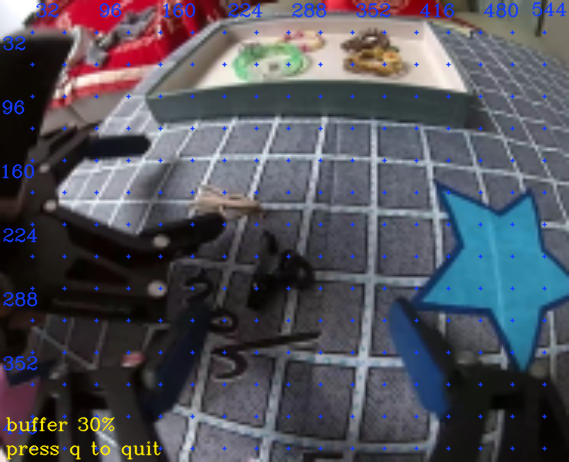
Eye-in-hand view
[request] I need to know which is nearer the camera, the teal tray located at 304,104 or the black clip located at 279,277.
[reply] black clip
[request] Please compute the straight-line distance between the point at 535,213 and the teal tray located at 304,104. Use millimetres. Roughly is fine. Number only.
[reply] 194
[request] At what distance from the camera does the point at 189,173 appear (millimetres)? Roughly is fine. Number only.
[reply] 204
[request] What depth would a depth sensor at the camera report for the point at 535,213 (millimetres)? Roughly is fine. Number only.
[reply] 136
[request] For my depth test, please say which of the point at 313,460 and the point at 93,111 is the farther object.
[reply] point at 93,111
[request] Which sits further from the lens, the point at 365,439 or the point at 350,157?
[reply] point at 350,157
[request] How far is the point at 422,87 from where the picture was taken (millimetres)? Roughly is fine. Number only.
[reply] 164
